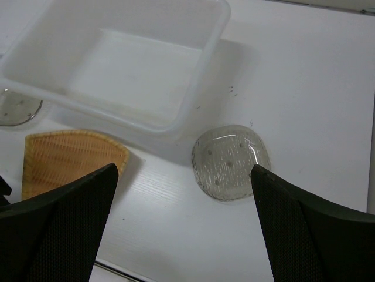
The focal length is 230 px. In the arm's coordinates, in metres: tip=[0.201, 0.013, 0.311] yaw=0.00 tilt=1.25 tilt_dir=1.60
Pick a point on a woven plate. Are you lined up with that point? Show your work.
Woven plate: at (70, 161)
Where the gripper would land if lowered vertically: (204, 208)
Gap right in the picture: about -0.276 m
Gap up in the picture: about 0.093 m
Picture right, in the arm's axes = (cos(yaw), sin(yaw)) = (cos(0.00), sin(0.00)) = (1.000, 0.000)
Picture up, in the arm's axes = (-sin(yaw), cos(yaw)) = (0.000, 1.000)
Move = gap right * picture right + gap up * picture up = -0.276 * (1.000, 0.000) + 0.093 * (0.000, 1.000) = (-0.276, 0.093) m
Target = tip + move = (0.201, 0.013) + (-0.276, 0.093) = (-0.075, 0.106) m
Length of the move = sqrt((-0.276)^2 + 0.093^2) = 0.291 m
Lined up (within 0.02 m)? 0.291 >= 0.02, so no
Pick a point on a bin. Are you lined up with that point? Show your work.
Bin: at (146, 79)
Where the gripper would land if lowered vertically: (204, 208)
Gap right in the picture: about -0.131 m
Gap up in the picture: about 0.292 m
Picture right, in the arm's axes = (cos(yaw), sin(yaw)) = (cos(0.00), sin(0.00)) = (1.000, 0.000)
Picture up, in the arm's axes = (-sin(yaw), cos(yaw)) = (0.000, 1.000)
Move = gap right * picture right + gap up * picture up = -0.131 * (1.000, 0.000) + 0.292 * (0.000, 1.000) = (-0.131, 0.292) m
Target = tip + move = (0.201, 0.013) + (-0.131, 0.292) = (0.070, 0.305) m
Length of the move = sqrt((-0.131)^2 + 0.292^2) = 0.320 m
Lined up (within 0.02 m)? 0.320 >= 0.02, so no
